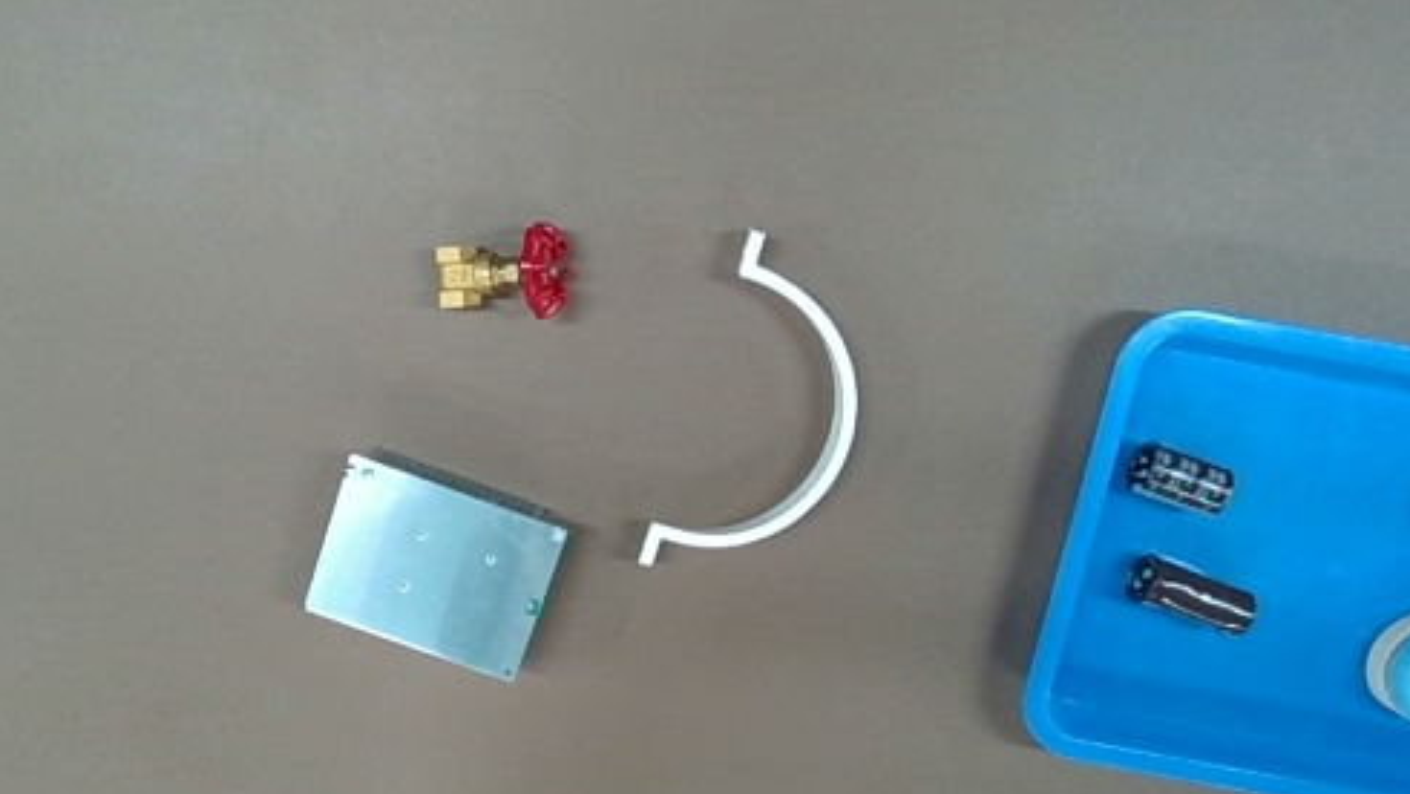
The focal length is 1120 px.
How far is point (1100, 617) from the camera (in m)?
0.656
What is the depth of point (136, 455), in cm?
67.6
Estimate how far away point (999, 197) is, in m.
0.615
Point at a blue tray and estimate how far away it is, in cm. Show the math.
Pixel: (1333, 430)
Edges: (1239, 787), (1320, 334)
Apparent size = sqrt((1320 - 1239)**2 + (787 - 334)**2) = 460 px
Physical size ~ 26.2 cm
Distance = focal length * physical size / apparent size = 1120 * 26.2 / 460 = 63.8 cm
